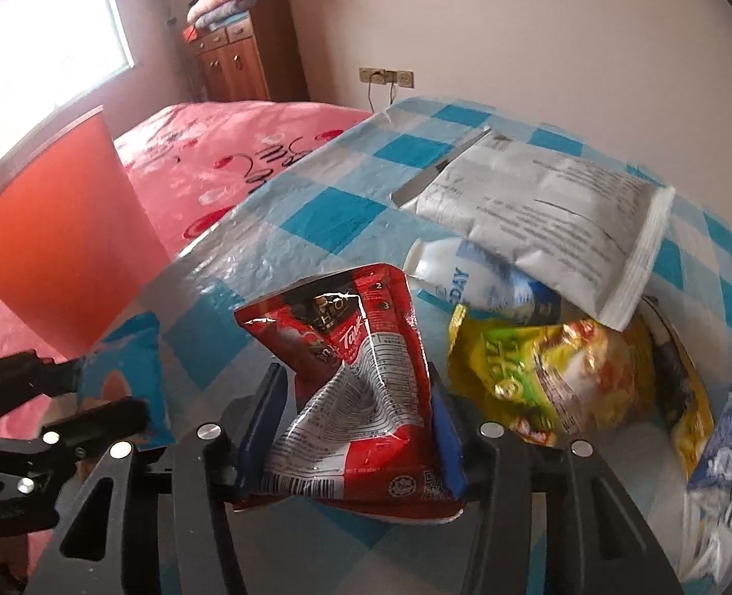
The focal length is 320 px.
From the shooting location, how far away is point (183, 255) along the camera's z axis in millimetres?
213

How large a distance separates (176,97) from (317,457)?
290.4 cm

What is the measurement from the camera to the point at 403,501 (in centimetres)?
7.7

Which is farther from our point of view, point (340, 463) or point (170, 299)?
point (170, 299)

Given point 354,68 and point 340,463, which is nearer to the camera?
point 340,463

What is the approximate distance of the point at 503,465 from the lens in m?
0.061

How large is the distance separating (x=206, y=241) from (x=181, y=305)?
5.9 centimetres

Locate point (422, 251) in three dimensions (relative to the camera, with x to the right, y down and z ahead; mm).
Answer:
(28, -22, 151)

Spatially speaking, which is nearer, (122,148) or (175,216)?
(175,216)

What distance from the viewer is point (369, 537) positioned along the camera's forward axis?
9.9 cm

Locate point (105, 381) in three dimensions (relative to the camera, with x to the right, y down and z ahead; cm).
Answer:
(-12.2, 4.1, 10.6)

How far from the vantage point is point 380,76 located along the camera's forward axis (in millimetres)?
1368

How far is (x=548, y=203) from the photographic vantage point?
0.397 feet

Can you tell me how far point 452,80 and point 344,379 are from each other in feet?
4.976

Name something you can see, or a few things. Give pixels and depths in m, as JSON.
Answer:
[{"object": "white bottle", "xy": [481, 280], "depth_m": 0.131}]

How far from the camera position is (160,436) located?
0.108 metres

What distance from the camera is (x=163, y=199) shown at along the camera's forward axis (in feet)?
1.642

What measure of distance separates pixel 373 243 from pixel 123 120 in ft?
8.957
